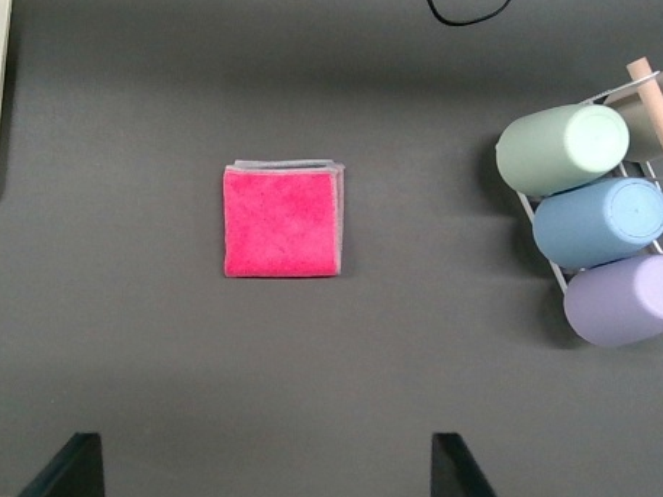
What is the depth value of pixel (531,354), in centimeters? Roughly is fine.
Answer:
about 61 centimeters
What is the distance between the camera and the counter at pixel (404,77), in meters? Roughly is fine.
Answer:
about 0.60 meters
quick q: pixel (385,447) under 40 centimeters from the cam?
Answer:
no
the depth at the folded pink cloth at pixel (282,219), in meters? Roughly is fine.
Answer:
about 0.58 meters
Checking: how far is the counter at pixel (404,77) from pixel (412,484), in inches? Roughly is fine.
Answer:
about 17 inches
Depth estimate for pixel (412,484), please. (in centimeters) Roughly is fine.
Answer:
about 61 centimeters
